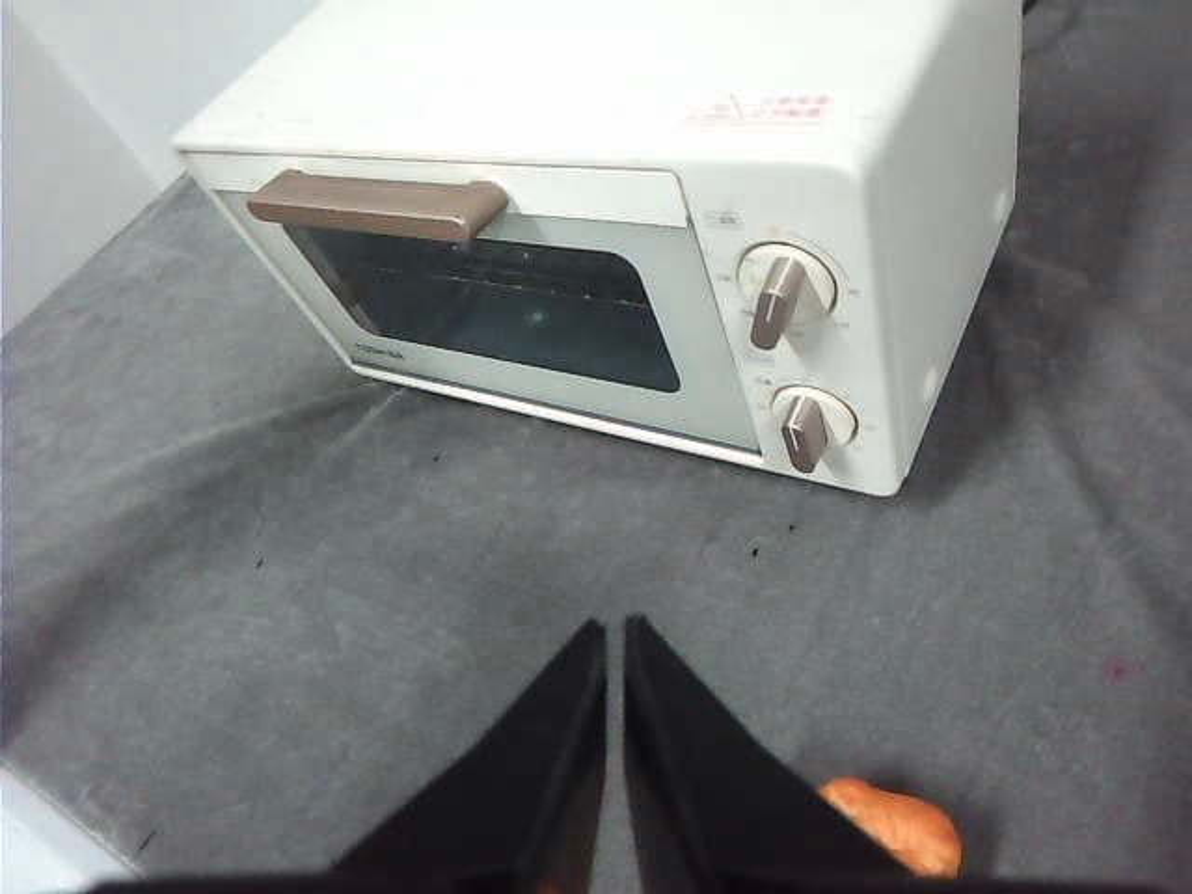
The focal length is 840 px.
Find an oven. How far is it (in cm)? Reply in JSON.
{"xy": [615, 224], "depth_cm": 31.6}
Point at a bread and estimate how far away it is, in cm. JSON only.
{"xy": [894, 826], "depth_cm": 29.7}
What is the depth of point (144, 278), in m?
0.783
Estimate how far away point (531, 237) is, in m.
0.344
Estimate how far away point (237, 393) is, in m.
0.626
